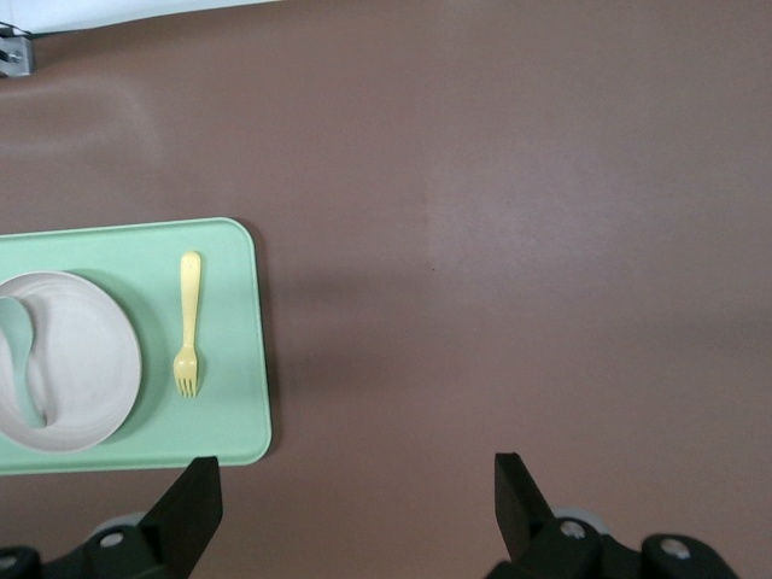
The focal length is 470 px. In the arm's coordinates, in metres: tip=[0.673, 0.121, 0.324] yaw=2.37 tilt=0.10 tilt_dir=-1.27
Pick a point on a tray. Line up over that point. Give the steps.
Tray: at (170, 428)
Where the gripper would land: (403, 327)
Gap right in the picture ~ -0.258 m
Gap up in the picture ~ -0.111 m
Picture right, in the arm's axes = (cos(yaw), sin(yaw)) = (cos(2.37), sin(2.37)) = (-0.717, 0.697)
Picture up, in the arm's axes = (-sin(yaw), cos(yaw)) = (-0.697, -0.717)
Move = gap right * picture right + gap up * picture up = -0.258 * (-0.717, 0.697) + (-0.111) * (-0.697, -0.717) = (0.262, -0.100) m
New position = tip + move = (0.673, 0.121) + (0.262, -0.100) = (0.935, 0.021) m
Distance to move = sqrt(0.262**2 + (-0.100)**2) = 0.280 m
Lined up to begin with (within 0.02 m)? 0.280 >= 0.02, so no
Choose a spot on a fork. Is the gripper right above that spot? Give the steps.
Fork: at (186, 364)
Where the gripper would land: (403, 327)
Gap right in the picture ~ -0.233 m
Gap up in the picture ~ -0.039 m
Picture right, in the arm's axes = (cos(yaw), sin(yaw)) = (cos(2.37), sin(2.37)) = (-0.717, 0.697)
Picture up, in the arm's axes = (-sin(yaw), cos(yaw)) = (-0.697, -0.717)
Move = gap right * picture right + gap up * picture up = -0.233 * (-0.717, 0.697) + (-0.039) * (-0.697, -0.717) = (0.194, -0.134) m
New position = tip + move = (0.673, 0.121) + (0.194, -0.134) = (0.867, -0.013) m
Distance to move = sqrt(0.194**2 + (-0.134)**2) = 0.236 m
Lined up (within 0.02 m)? 0.236 >= 0.02, so no
